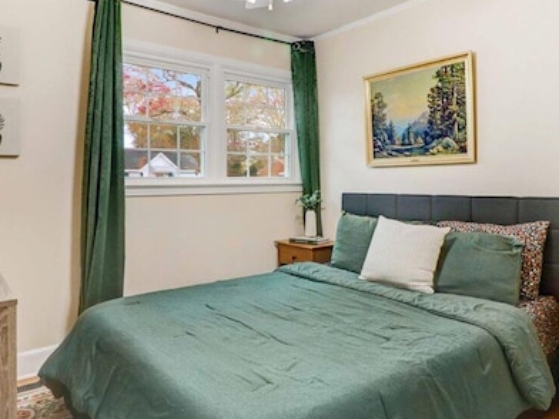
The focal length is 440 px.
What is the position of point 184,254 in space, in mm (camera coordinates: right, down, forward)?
(-779, 364, 3618)

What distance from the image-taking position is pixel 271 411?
1308 millimetres

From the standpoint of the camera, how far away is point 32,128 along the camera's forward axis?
292cm

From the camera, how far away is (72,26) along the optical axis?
10.0 feet

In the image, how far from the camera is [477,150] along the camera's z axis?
3.11 metres

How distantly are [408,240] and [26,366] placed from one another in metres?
2.62

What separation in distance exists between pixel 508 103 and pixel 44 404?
341cm

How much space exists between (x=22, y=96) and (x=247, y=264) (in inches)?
86.2

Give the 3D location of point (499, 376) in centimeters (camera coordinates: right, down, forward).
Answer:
(94, 71, 190)

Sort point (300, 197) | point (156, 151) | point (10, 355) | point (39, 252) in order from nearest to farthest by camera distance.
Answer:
1. point (10, 355)
2. point (39, 252)
3. point (156, 151)
4. point (300, 197)

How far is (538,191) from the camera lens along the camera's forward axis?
2.81 metres

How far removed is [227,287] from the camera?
9.10 ft

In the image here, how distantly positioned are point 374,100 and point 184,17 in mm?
1719

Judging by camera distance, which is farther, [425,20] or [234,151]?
[234,151]

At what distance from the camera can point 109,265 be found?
3.11 metres

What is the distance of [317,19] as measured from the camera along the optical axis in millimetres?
3758

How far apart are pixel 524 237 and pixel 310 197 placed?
1.97 meters

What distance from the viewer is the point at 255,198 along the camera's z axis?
13.2 ft

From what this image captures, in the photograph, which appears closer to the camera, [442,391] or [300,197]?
[442,391]

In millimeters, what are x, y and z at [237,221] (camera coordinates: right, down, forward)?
(-375, 103, 3915)

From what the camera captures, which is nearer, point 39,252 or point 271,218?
point 39,252

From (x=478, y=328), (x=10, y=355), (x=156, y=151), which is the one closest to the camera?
(x=10, y=355)

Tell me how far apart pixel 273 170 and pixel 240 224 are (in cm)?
68
